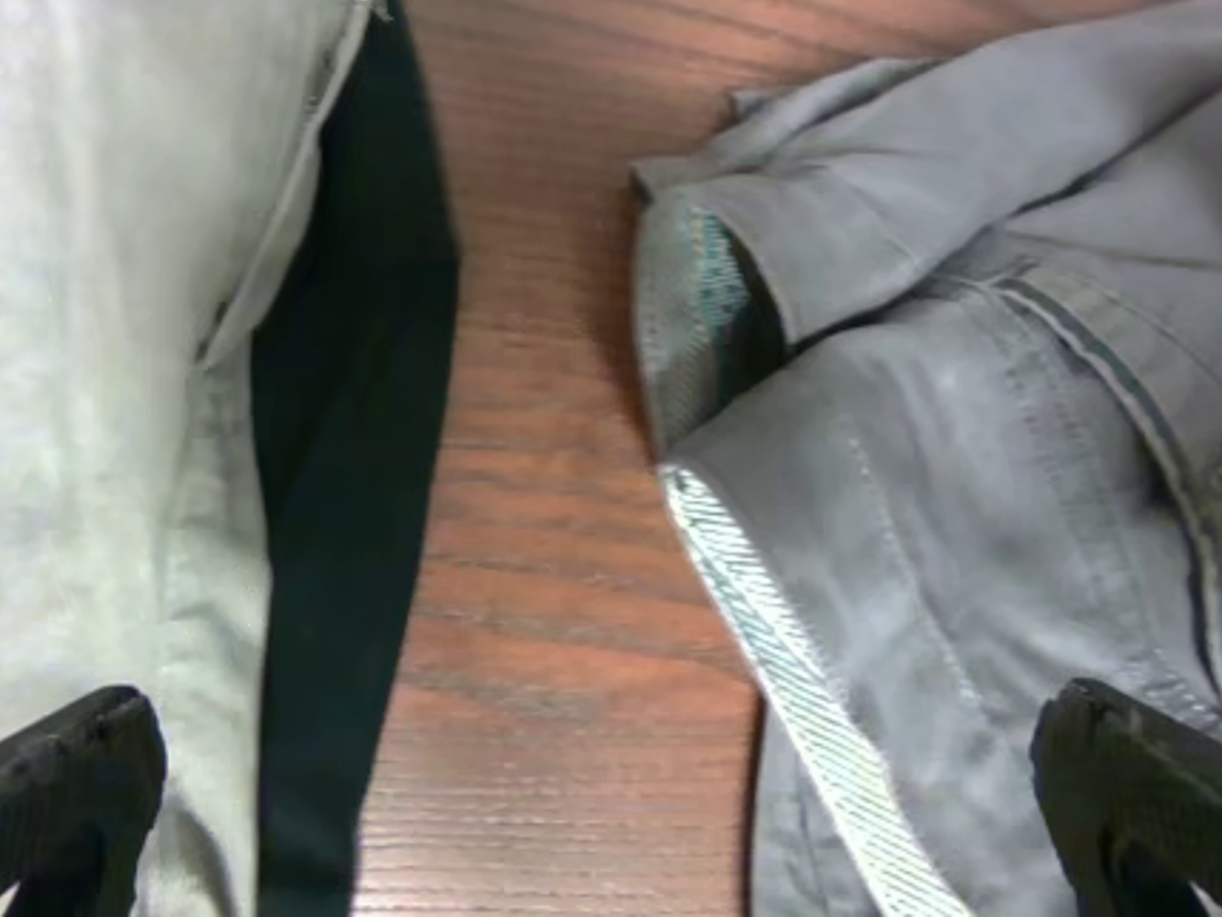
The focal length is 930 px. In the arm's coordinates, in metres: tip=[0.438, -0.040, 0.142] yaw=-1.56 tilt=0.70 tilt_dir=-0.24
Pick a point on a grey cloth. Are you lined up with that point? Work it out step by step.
Grey cloth: at (1103, 437)
Where the gripper would land, going straight down: (475, 657)
Gap right in the image ≈ 0.133 m
Gap up in the image ≈ 0.051 m
Image right, in the arm's axes = (cos(yaw), sin(yaw)) = (cos(-1.56), sin(-1.56)) = (0.011, -1.000)
Image up, in the arm's axes = (-sin(yaw), cos(yaw)) = (1.000, 0.011)
Move = gap right * image right + gap up * image up = 0.133 * (0.011, -1.000) + 0.051 * (1.000, 0.011) = (0.052, -0.132) m
Goal = tip + move = (0.438, -0.040) + (0.052, -0.132) = (0.490, -0.172) m
Length of the move = sqrt(0.052^2 + (-0.132)^2) = 0.142 m
Lined up (within 0.02 m)? 0.142 >= 0.02, so no
